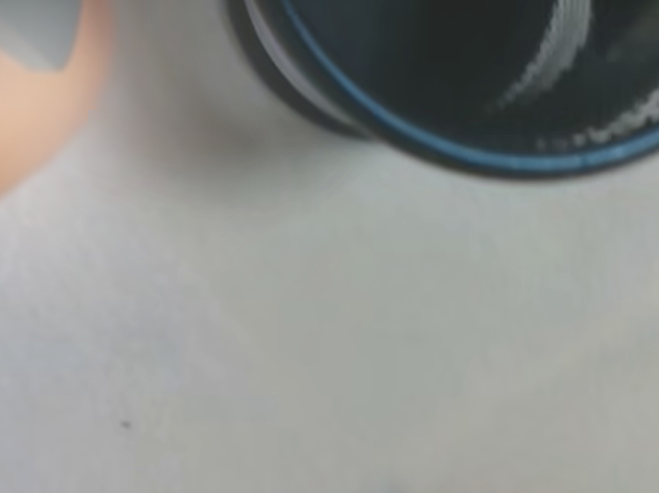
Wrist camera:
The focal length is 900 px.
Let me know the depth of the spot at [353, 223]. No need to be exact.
217 mm
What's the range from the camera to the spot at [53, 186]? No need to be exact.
206 mm
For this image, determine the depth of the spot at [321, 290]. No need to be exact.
217 mm
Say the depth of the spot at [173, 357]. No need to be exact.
214 mm
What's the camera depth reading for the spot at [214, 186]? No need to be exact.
211 mm
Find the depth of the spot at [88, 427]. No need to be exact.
213 mm
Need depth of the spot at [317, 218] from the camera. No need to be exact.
215 mm
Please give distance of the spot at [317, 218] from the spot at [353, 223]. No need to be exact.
9 mm
